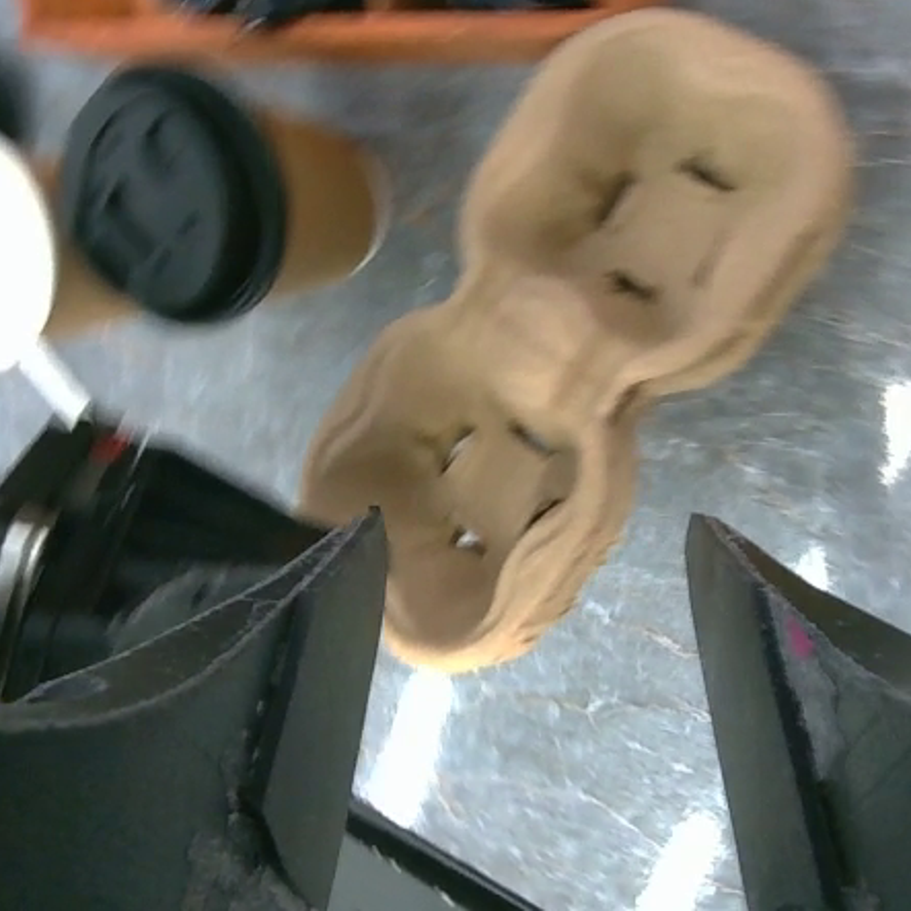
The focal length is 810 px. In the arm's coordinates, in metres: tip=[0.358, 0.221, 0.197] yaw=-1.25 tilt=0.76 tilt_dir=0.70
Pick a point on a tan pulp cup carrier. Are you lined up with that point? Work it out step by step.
Tan pulp cup carrier: pixel (591, 338)
Going straight down, the gripper lands at: (693, 394)
Offset right in the picture ≈ -0.017 m
Offset up in the picture ≈ 0.029 m
Picture right, in the arm's axes = (cos(yaw), sin(yaw)) = (cos(-1.25), sin(-1.25)) = (0.315, -0.949)
Picture up, in the arm's axes = (-sin(yaw), cos(yaw)) = (0.949, 0.315)
Move = offset right * picture right + offset up * picture up = -0.017 * (0.315, -0.949) + 0.029 * (0.949, 0.315) = (0.022, 0.025) m
Target = tip + move = (0.358, 0.221) + (0.022, 0.025) = (0.380, 0.246) m
Length of the move = sqrt(0.022^2 + 0.025^2) = 0.033 m
Lined up (within 0.02 m)? 0.033 >= 0.02, so no
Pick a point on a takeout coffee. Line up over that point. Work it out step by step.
Takeout coffee: pixel (169, 194)
Going straight down, the gripper lands at: (693, 394)
Offset right in the picture ≈ -0.152 m
Offset up in the picture ≈ 0.074 m
Picture right, in the arm's axes = (cos(yaw), sin(yaw)) = (cos(-1.25), sin(-1.25)) = (0.315, -0.949)
Picture up, in the arm's axes = (-sin(yaw), cos(yaw)) = (0.949, 0.315)
Move = offset right * picture right + offset up * picture up = -0.152 * (0.315, -0.949) + 0.074 * (0.949, 0.315) = (0.022, 0.168) m
Target = tip + move = (0.358, 0.221) + (0.022, 0.168) = (0.380, 0.389) m
Length of the move = sqrt(0.022^2 + 0.168^2) = 0.169 m
Lined up already (within 0.02 m)? 0.169 >= 0.02, so no
